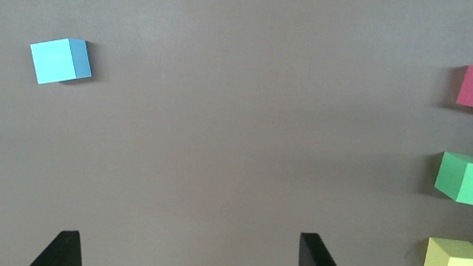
- How wide does the light blue block seen at <61, 59> measure? No need to be exact. Don't use digits.
- Seventy-nine millimetres.
- Using depth, how far is the light blue block seen at <61, 59> from the green block seen at <471, 181>? No need to be exact. Don't use digits.
- Six hundred thirteen millimetres.
- Tell me the distance from the viewpoint to the yellow block seen at <456, 265>. No need to be exact. Don't use digits.
- Five hundred fifty millimetres.
- The green block seen at <471, 181> is how far from the camera? No need to be exact. Don't use digits.
- Five hundred twenty-three millimetres.
